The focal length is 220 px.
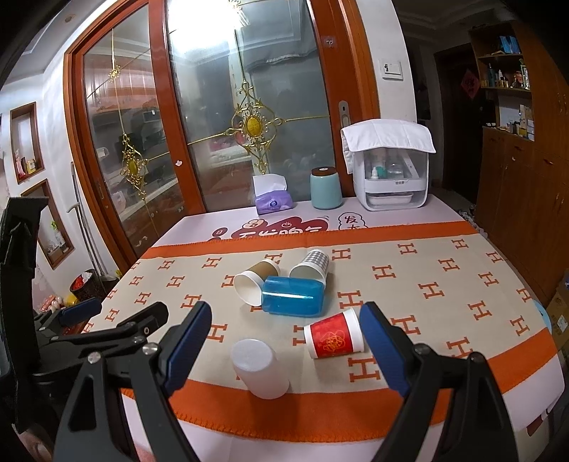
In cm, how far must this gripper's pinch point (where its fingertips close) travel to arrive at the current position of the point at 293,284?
24.5

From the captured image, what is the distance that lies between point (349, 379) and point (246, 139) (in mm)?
831

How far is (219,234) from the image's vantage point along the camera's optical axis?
72.0cm

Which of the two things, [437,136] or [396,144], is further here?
[437,136]

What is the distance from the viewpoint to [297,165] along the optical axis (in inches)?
32.30

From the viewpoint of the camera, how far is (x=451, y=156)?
229.9 centimetres

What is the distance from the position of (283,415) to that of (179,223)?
0.884 m

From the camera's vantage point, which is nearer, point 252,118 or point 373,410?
point 373,410

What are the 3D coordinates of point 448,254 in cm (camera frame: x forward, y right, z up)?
(43.0, 40.6, -2.4)

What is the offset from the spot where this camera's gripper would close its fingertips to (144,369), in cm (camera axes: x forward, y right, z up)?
(-6.7, -5.7, -1.3)

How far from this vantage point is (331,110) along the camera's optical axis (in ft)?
2.217

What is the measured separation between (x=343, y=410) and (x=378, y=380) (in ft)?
0.217

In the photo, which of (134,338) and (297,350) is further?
(297,350)

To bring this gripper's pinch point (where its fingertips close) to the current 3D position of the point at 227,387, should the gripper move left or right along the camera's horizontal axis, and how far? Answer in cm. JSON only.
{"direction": "left", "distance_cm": 8.9}

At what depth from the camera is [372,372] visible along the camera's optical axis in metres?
0.258

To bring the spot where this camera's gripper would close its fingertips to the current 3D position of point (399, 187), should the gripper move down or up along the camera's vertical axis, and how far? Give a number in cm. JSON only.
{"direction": "up", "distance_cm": 22.0}

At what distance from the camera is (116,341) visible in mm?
88

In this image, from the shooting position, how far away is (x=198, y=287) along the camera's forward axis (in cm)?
49.1

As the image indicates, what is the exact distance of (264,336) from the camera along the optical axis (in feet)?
1.155

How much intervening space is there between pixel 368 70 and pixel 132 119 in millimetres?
1182

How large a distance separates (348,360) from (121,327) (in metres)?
0.298

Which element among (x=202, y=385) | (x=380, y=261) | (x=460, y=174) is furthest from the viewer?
(x=460, y=174)

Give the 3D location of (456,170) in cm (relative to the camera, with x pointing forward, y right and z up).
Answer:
(228.9, 248.5, 108.4)

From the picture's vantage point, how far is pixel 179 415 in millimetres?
225

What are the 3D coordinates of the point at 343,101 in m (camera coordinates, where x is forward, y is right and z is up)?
(0.649, 0.210, 0.522)

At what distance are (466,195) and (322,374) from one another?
323.2 centimetres

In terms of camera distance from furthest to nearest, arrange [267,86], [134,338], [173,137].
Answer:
[173,137] → [267,86] → [134,338]
